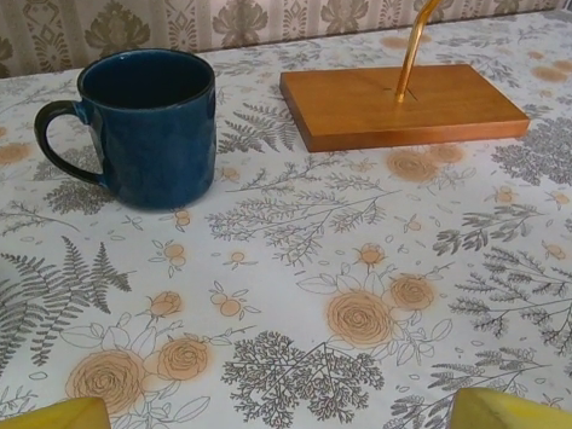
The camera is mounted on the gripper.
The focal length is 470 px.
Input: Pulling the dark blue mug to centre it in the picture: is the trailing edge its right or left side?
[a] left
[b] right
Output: [a]
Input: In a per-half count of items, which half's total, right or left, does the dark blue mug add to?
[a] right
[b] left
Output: [b]
